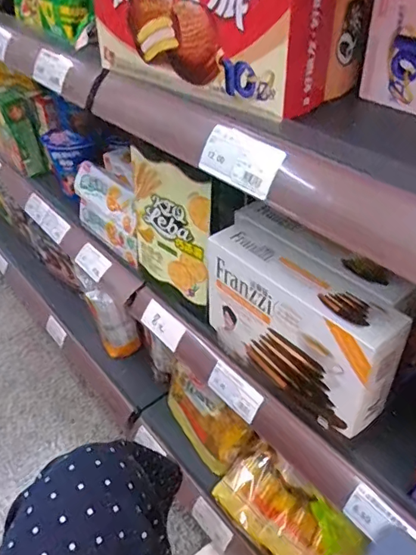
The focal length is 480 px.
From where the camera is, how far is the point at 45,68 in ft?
1.915

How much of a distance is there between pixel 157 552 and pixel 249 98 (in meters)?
0.370

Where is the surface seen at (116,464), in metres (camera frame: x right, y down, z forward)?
(-0.076, 0.156, 0.397)

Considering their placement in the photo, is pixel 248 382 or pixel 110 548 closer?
pixel 110 548

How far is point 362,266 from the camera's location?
1.527 feet

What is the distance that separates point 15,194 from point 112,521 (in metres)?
0.944

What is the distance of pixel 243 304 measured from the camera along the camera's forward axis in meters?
0.508

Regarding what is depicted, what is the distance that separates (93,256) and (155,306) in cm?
16.3

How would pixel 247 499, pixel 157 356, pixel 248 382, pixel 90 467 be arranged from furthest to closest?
pixel 157 356, pixel 247 499, pixel 248 382, pixel 90 467

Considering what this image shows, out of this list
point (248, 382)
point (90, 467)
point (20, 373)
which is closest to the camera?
point (90, 467)

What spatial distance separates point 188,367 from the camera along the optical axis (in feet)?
2.435

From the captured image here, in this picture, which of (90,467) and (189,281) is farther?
(189,281)

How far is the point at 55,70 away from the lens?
0.560 m

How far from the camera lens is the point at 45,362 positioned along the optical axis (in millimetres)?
1113

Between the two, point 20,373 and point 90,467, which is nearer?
point 90,467

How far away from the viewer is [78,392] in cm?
103.4

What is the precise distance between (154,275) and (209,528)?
0.398m

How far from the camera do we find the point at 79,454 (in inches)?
15.67

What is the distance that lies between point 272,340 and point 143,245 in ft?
0.789

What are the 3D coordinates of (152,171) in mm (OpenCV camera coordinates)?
(-64, -123, 554)

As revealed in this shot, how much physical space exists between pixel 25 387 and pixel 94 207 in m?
0.509

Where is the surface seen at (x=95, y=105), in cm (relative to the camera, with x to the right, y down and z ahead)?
(-11.8, -18.1, 50.3)

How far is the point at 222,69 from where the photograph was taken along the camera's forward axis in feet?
1.281
